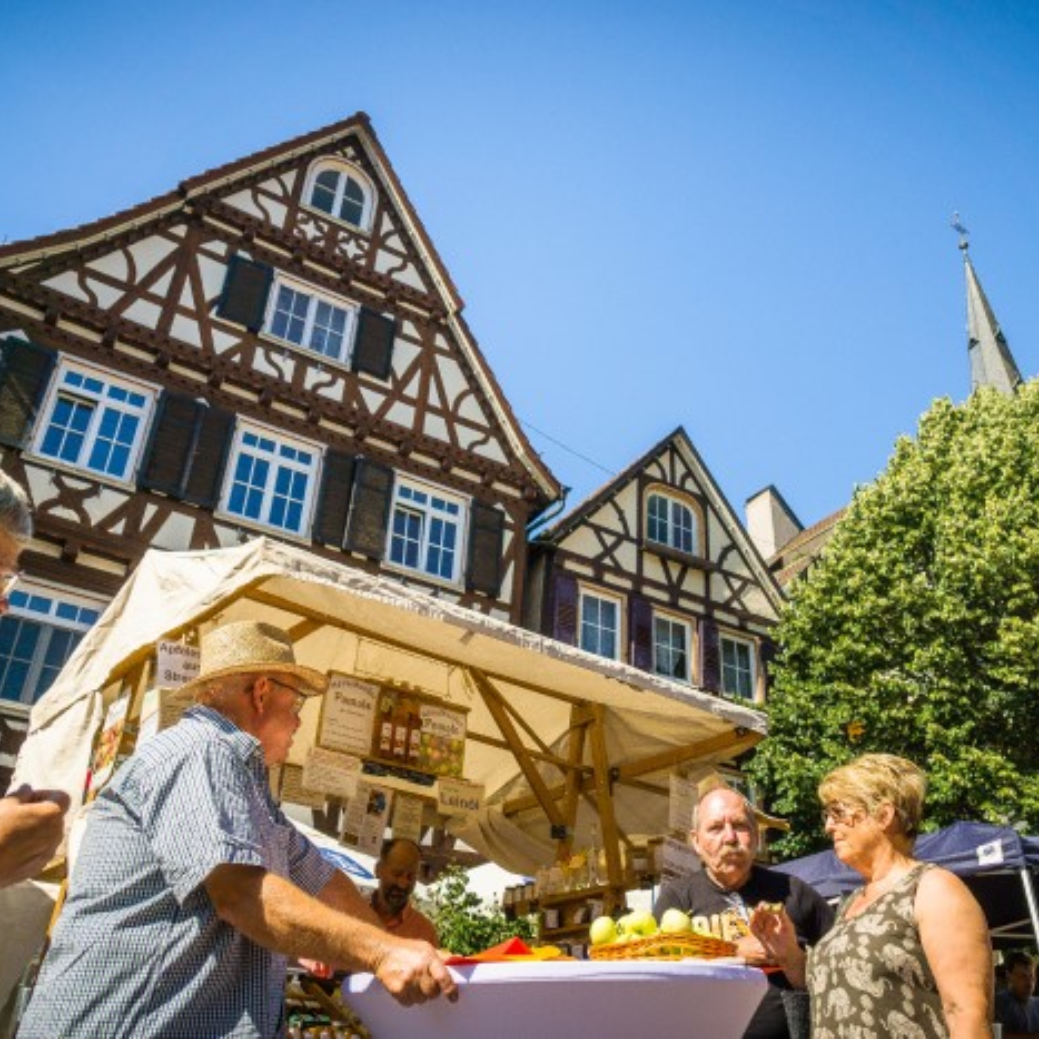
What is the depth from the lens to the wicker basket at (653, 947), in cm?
191.0
